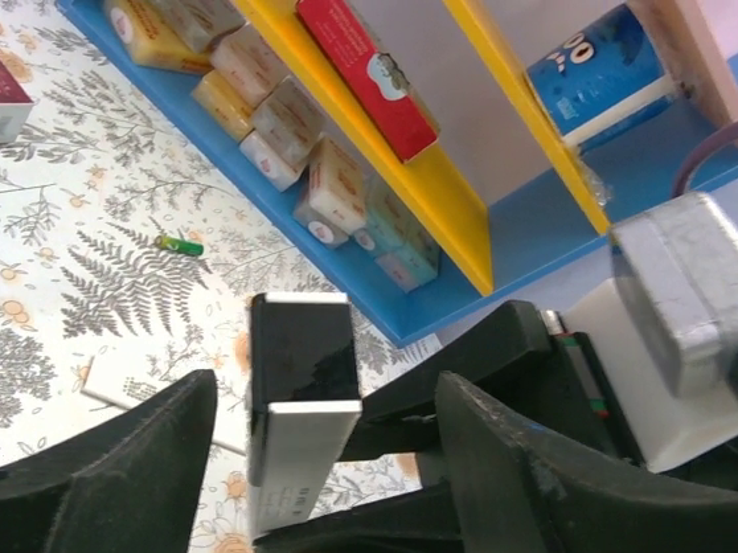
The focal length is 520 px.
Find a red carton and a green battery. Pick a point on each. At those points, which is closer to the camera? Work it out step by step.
Red carton: pixel (369, 72), depth ≈ 50.3 cm
Green battery: pixel (169, 244), depth ≈ 43.3 cm
Comparison: 43.3 < 50.3
Closer: green battery
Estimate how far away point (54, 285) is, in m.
0.346
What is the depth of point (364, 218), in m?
0.591
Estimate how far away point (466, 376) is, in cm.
18.3
